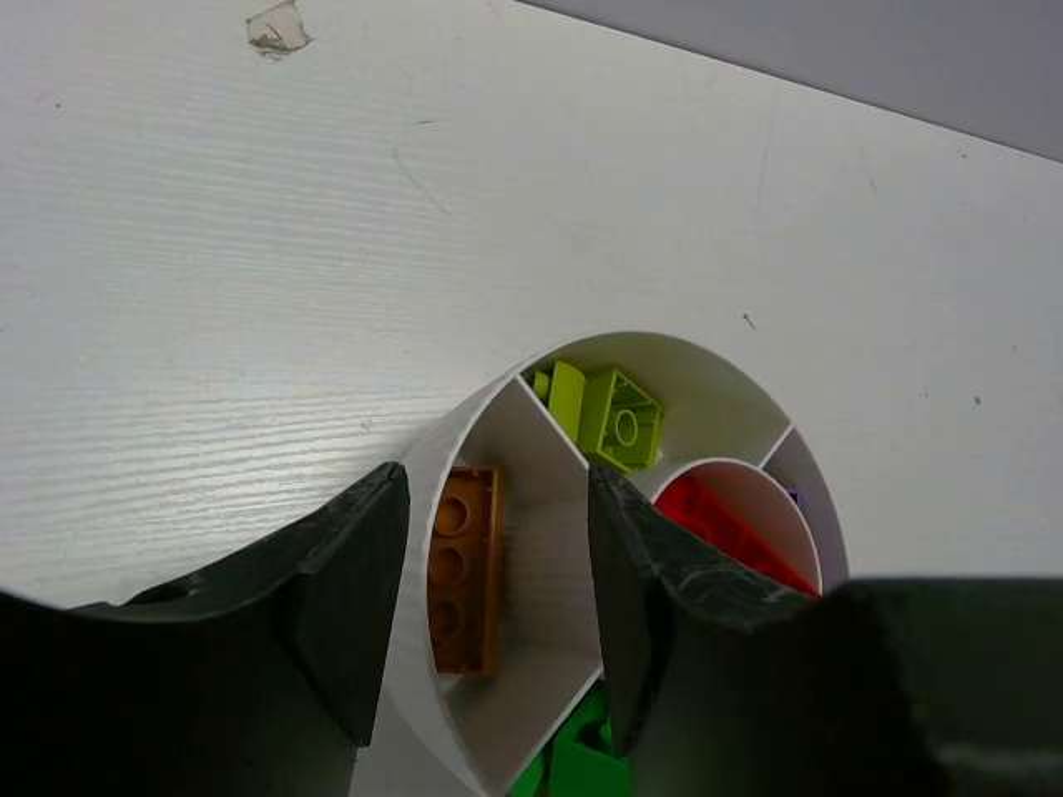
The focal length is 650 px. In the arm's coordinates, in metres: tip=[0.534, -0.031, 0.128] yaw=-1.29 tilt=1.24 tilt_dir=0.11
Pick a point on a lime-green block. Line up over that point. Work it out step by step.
Lime-green block: at (622, 419)
Where the gripper would land: (373, 530)
Gap right in the picture ≈ 0.073 m
Gap up in the picture ≈ 0.037 m
Picture right, in the arm's axes = (cos(yaw), sin(yaw)) = (cos(-1.29), sin(-1.29)) = (0.277, -0.961)
Picture up, in the arm's axes = (-sin(yaw), cos(yaw)) = (0.961, 0.277)
Move = gap right × picture right + gap up × picture up = 0.073 × (0.277, -0.961) + 0.037 × (0.961, 0.277) = (0.056, -0.060) m
New position = tip + move = (0.534, -0.031) + (0.056, -0.060) = (0.590, -0.091) m
Length of the move = √(0.056² + (-0.060)²) = 0.082 m
Lined up already (within 0.02 m)? 0.082 ≥ 0.02, so no
